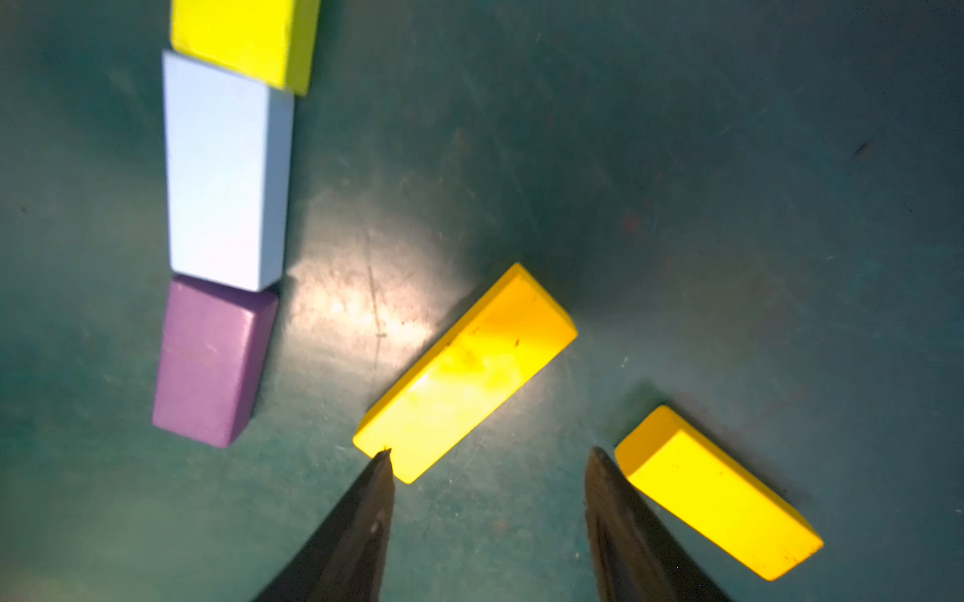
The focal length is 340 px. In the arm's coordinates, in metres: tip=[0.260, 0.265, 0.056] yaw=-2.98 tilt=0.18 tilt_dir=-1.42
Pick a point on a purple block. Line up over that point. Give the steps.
Purple block: at (219, 320)
Where the gripper would land: (482, 405)
Offset right in the image ~ -0.091 m
Offset up in the image ~ 0.032 m
Image right, in the arm's axes = (cos(yaw), sin(yaw)) = (cos(-2.98), sin(-2.98)) = (-0.987, -0.161)
Image up, in the arm's axes = (-sin(yaw), cos(yaw)) = (0.161, -0.987)
Move = offset right * image right + offset up * image up = -0.091 * (-0.987, -0.161) + 0.032 * (0.161, -0.987) = (0.095, -0.017) m
New position = tip + move = (0.260, 0.265) + (0.095, -0.017) = (0.355, 0.248) m
Length of the move = sqrt(0.095**2 + (-0.017)**2) = 0.097 m
Lined up before the move (within 0.02 m)? 0.097 >= 0.02, so no
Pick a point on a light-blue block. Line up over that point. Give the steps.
Light-blue block: at (229, 118)
Where the gripper would land: (482, 405)
Offset right in the image ~ -0.074 m
Offset up in the image ~ 0.092 m
Image right, in the arm's axes = (cos(yaw), sin(yaw)) = (cos(-2.98), sin(-2.98)) = (-0.987, -0.161)
Image up, in the arm's axes = (-sin(yaw), cos(yaw)) = (0.161, -0.987)
Move = offset right * image right + offset up * image up = -0.074 * (-0.987, -0.161) + 0.092 * (0.161, -0.987) = (0.088, -0.079) m
New position = tip + move = (0.260, 0.265) + (0.088, -0.079) = (0.348, 0.186) m
Length of the move = sqrt(0.088**2 + (-0.079)**2) = 0.118 m
Lined up before the move (within 0.02 m)? 0.118 >= 0.02, so no
